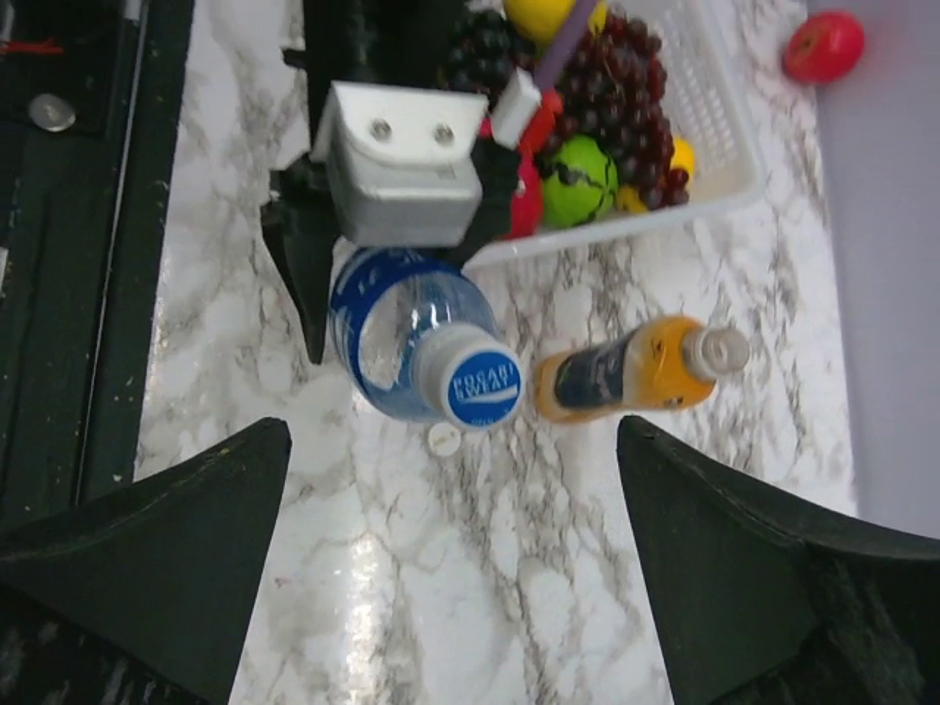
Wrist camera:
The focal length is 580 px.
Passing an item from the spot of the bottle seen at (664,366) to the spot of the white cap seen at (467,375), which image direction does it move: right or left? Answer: Left
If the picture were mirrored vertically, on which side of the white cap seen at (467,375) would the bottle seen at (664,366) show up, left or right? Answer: Right
